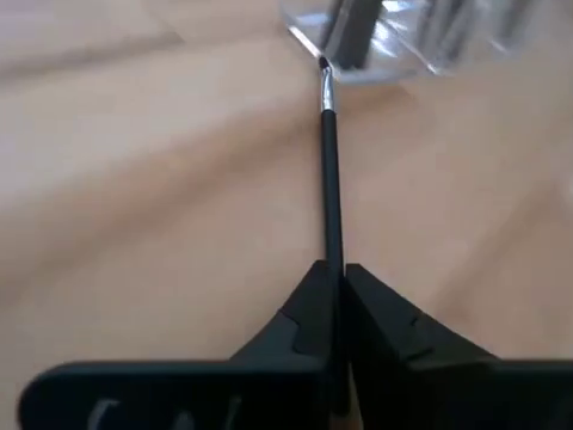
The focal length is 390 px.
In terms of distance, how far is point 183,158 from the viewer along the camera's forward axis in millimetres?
109

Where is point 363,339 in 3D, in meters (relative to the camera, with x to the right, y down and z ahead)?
(0.016, 0.026, 0.079)

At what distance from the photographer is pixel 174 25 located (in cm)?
13.8

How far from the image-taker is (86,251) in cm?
9.0

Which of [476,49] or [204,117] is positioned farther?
[476,49]

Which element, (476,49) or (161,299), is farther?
(476,49)

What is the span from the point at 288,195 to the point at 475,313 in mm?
60

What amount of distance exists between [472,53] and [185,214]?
0.15 metres

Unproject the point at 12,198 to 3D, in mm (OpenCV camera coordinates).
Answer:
(-64, -4, 93)

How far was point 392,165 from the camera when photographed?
125 mm

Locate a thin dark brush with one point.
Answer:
(332, 179)

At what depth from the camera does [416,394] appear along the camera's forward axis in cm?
5.3

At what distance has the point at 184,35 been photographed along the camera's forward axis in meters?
0.14

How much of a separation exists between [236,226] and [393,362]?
53 mm

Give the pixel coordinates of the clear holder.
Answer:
[398, 37]

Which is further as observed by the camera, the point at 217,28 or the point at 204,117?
the point at 217,28

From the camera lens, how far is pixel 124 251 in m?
0.09

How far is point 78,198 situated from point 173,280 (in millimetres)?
32

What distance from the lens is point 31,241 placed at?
0.09 m
